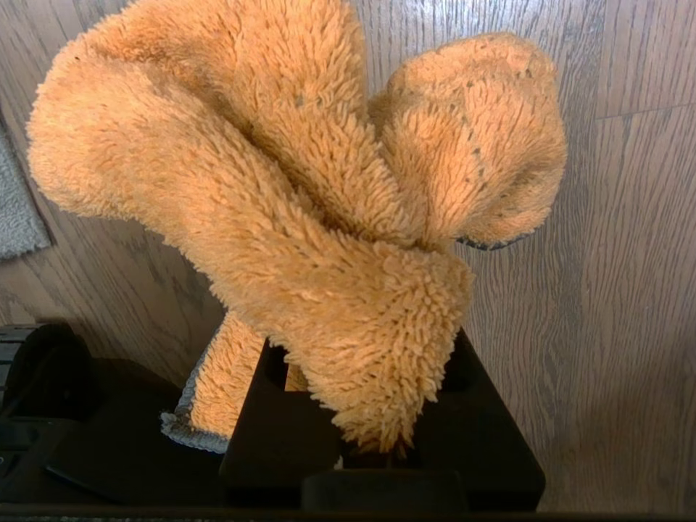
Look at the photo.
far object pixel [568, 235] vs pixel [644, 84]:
pixel [568, 235]
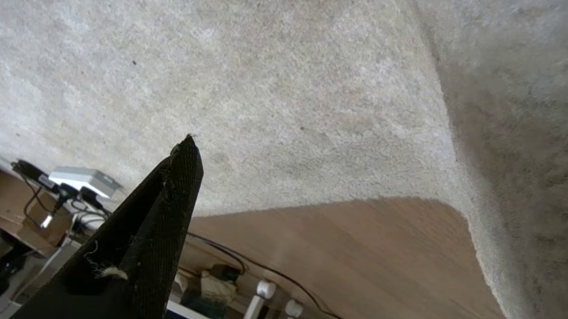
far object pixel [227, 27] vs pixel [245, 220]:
pixel [245, 220]
